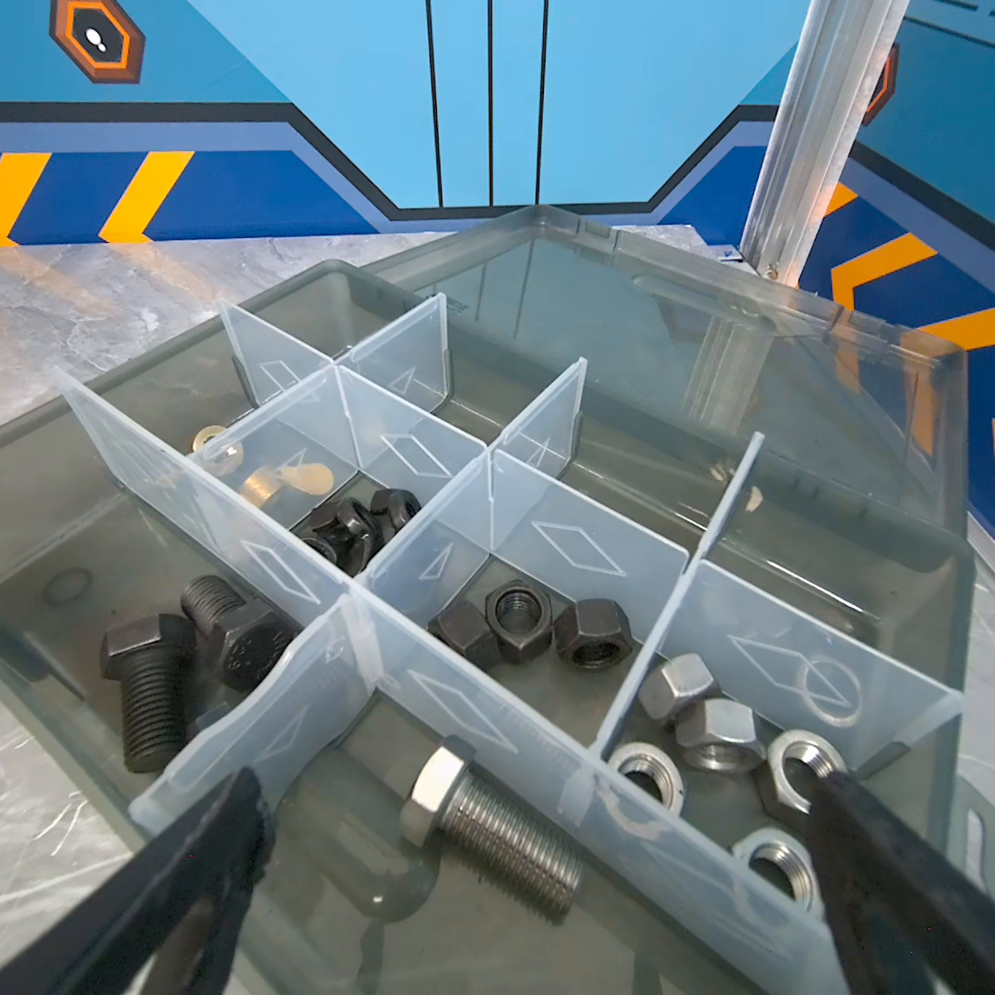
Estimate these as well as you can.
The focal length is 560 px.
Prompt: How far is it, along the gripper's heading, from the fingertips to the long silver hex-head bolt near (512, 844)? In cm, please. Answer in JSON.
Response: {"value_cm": 2.9}

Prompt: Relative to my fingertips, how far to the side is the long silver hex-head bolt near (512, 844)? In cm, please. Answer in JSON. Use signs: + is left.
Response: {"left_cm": 0.5}

